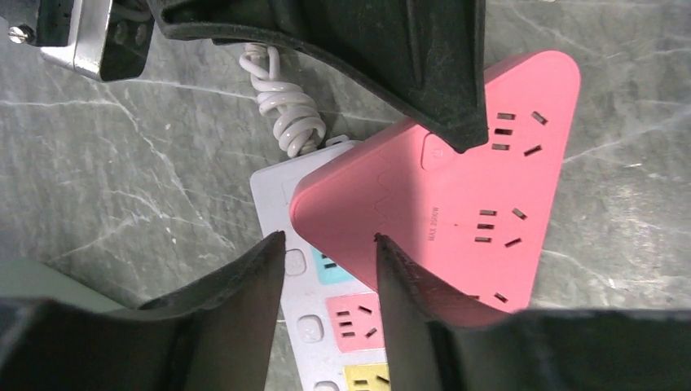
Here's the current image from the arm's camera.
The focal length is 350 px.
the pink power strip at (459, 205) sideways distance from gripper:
right: 56 millimeters
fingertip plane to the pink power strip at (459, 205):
15 millimeters
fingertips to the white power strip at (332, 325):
84 millimeters
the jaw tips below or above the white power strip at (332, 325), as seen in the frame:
above
